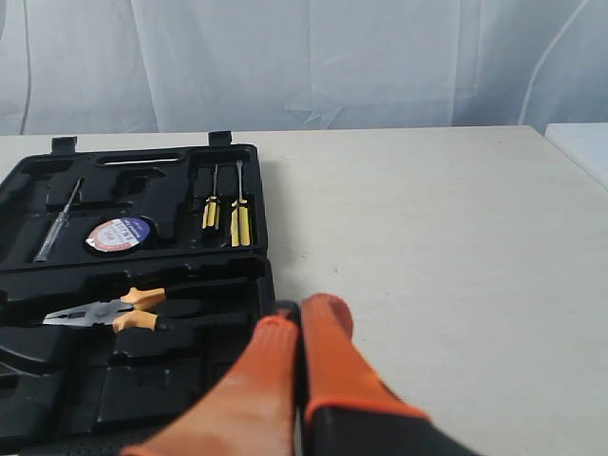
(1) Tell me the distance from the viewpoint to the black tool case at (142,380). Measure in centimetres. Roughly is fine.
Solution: The depth is 31 cm.
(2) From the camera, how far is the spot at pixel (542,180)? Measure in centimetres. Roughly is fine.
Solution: Depth: 57 cm.
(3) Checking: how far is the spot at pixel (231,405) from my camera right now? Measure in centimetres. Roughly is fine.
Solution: Looks like 7 cm.
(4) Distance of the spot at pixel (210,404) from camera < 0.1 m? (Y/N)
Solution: Y
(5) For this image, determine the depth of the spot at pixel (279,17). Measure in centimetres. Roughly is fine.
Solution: 71 cm, roughly.
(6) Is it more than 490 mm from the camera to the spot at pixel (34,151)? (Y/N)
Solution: Y
